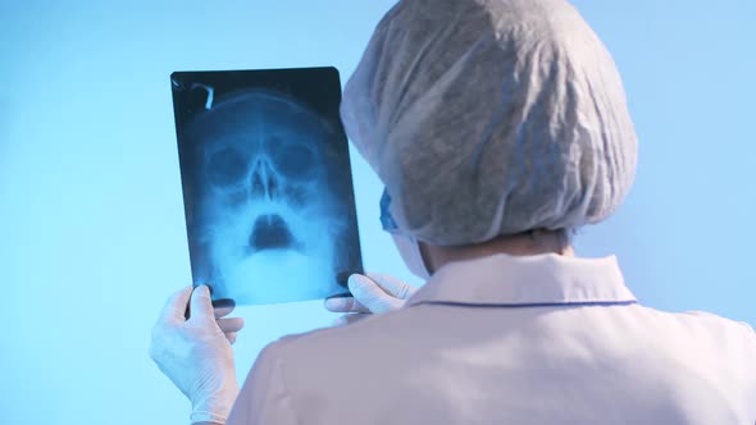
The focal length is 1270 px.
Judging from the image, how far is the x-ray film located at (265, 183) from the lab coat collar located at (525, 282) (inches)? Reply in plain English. The distance separating the x-ray film located at (265, 183) and the lab coat collar located at (525, 282) is roughly 17.8 inches.
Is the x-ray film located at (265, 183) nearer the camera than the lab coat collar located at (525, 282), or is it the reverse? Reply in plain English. Between the x-ray film located at (265, 183) and the lab coat collar located at (525, 282), the one more in the foreground is the lab coat collar.
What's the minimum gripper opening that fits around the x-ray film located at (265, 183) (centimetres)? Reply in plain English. To fit around the x-ray film located at (265, 183), the fingers should spread 17.6 centimetres.
